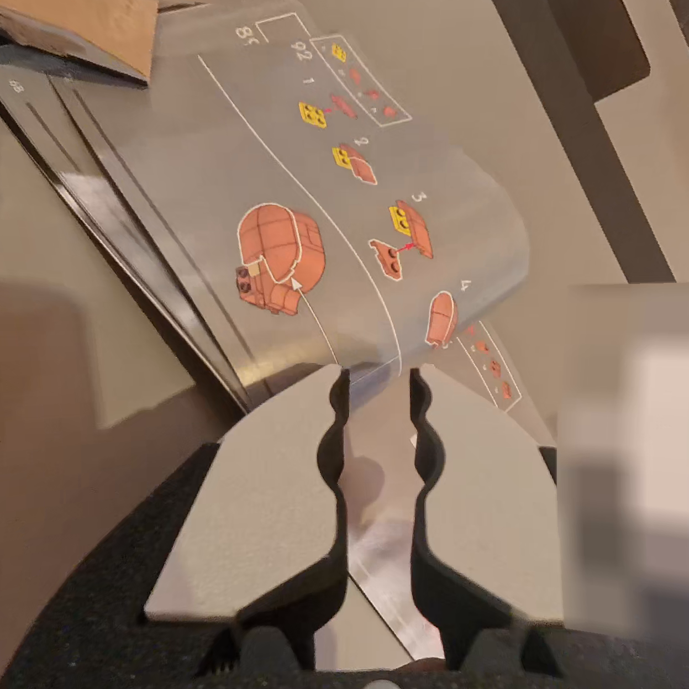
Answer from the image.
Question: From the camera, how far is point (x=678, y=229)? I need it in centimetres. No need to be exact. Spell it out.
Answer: Thirty-one centimetres

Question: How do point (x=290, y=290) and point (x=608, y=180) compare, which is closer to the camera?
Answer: Point (x=290, y=290)

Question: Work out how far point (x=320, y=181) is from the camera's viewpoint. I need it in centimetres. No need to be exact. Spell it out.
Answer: Eighteen centimetres

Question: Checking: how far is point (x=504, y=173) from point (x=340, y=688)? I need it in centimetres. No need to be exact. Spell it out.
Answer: Twenty-six centimetres

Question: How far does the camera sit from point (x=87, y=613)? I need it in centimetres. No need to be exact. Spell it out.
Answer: Six centimetres

